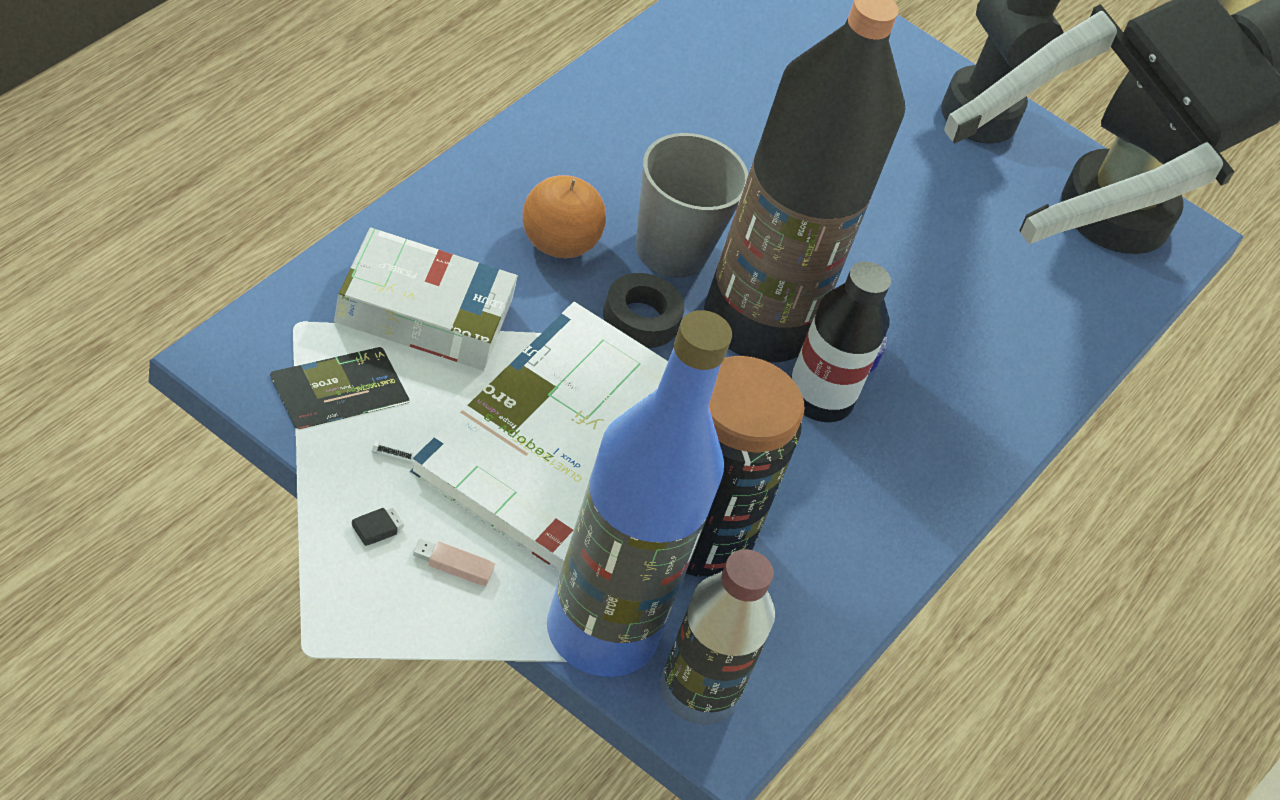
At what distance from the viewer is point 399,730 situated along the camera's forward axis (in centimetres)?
225.8

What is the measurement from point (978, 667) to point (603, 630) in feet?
3.778

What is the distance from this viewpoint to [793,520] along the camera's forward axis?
1.556m

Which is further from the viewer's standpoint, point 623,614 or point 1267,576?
point 1267,576

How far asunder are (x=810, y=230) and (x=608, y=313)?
177 mm

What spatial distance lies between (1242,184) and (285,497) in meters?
1.486

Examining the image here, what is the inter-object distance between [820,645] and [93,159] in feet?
4.930

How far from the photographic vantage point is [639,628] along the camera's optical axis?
4.586ft

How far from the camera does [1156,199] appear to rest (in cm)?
126.8

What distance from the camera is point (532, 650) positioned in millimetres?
1437

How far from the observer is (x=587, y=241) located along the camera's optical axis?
1645 mm

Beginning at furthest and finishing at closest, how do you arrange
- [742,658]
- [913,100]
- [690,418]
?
1. [913,100]
2. [742,658]
3. [690,418]

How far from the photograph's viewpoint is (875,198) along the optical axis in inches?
70.58

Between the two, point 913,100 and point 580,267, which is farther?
point 913,100

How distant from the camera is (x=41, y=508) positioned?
7.680 ft

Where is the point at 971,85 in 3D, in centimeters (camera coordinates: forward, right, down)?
(185.1, 28.0, -26.5)

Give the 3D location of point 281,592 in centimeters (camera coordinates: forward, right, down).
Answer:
(233.6, -38.2, 20.5)
